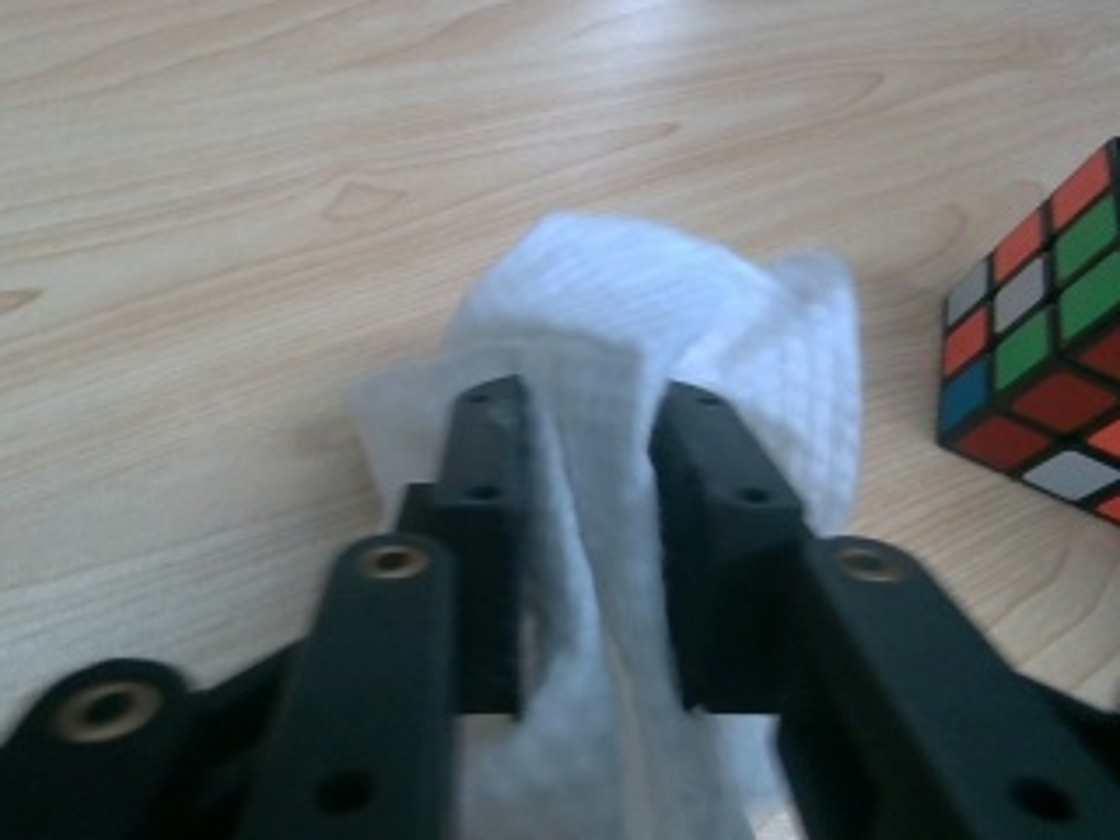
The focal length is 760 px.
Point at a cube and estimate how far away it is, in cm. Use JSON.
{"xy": [1100, 316], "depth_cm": 14.7}
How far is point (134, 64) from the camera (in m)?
0.194
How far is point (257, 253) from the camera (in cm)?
17.2
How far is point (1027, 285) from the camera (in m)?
0.175
